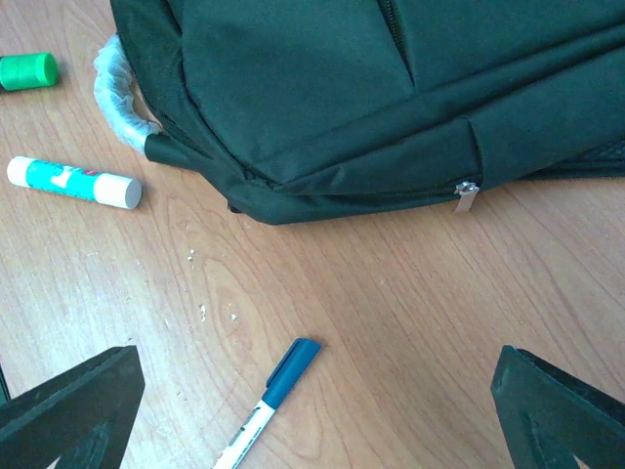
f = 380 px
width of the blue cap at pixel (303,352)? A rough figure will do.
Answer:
13 mm
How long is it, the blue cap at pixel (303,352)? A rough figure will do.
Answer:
41 mm
